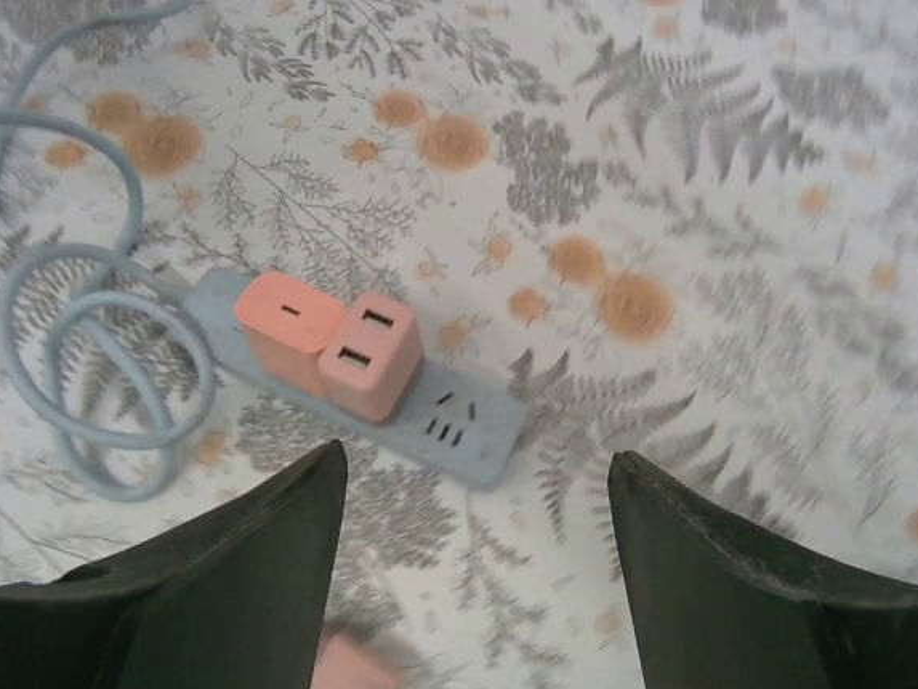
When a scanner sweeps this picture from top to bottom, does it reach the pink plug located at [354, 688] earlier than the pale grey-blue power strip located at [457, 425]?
No.
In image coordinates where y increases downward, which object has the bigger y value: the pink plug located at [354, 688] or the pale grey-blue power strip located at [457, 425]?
The pink plug.
